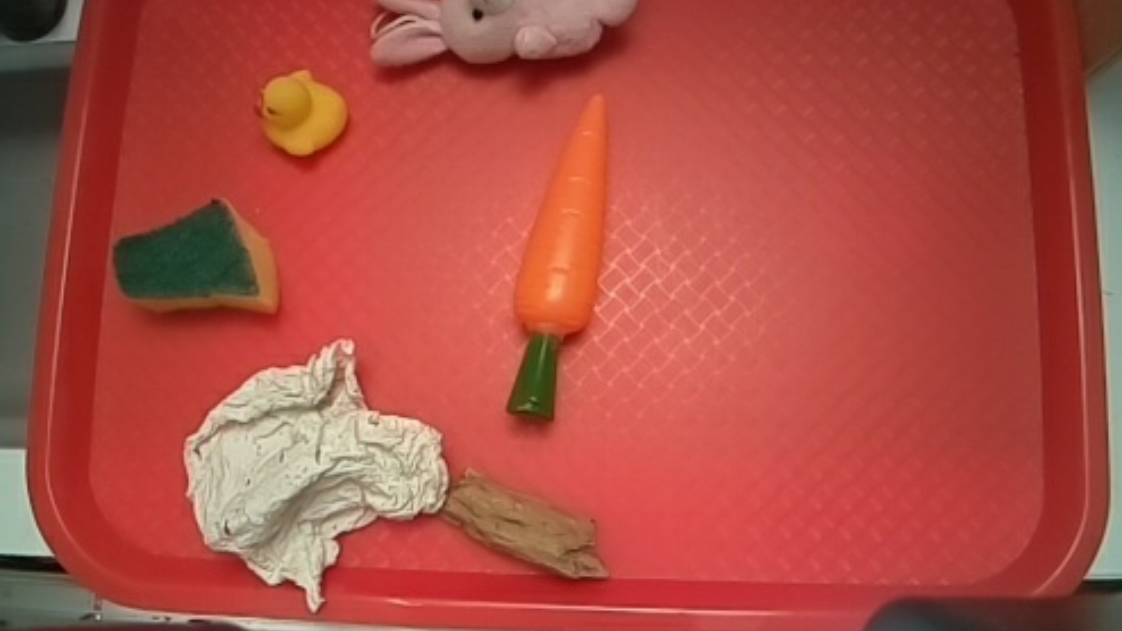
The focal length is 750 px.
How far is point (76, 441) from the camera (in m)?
0.293
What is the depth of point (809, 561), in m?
0.285
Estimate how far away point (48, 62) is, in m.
0.316
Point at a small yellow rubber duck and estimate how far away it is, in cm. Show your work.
Location: (305, 116)
Edges: (269, 82), (330, 143)
Apparent size = sqrt((330 - 269)^2 + (143 - 82)^2) = 86 px
True size ≈ 3.1 cm
Distance = focal length * true size / apparent size = 750 * 3.1 / 86 = 27.0 cm
